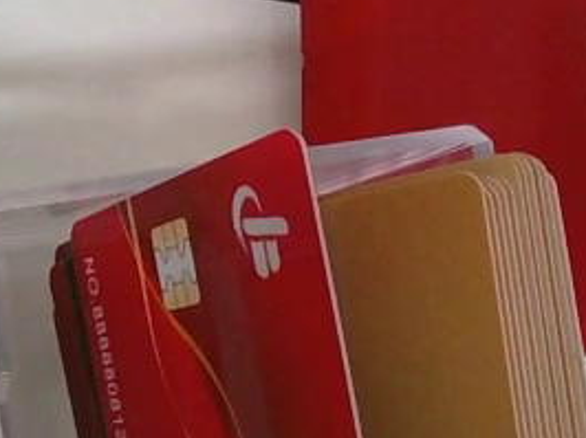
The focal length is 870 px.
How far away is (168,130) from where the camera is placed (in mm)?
172

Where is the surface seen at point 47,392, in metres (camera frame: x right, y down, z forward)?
(-0.045, 0.032, 0.162)

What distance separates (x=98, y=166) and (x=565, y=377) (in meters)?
0.103

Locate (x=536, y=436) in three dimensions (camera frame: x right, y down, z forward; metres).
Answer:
(0.028, 0.025, 0.096)

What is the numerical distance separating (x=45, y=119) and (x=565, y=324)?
11.0 centimetres

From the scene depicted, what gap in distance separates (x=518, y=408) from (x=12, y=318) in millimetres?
102

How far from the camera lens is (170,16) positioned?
17.4 cm

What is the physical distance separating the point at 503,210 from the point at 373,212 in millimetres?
20

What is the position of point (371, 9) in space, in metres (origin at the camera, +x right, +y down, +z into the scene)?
(0.015, -0.039, 0.168)

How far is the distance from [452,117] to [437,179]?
0.221ft

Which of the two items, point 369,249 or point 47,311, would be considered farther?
point 47,311

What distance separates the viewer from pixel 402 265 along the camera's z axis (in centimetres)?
10.8

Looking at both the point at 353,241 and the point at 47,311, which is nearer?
the point at 353,241

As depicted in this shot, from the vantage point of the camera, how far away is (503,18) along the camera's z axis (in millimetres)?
171

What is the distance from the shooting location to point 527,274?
97 millimetres

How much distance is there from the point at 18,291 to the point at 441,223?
9.1cm

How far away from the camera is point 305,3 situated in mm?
167

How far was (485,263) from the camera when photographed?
0.099m

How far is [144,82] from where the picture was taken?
0.172m

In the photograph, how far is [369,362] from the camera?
0.112m
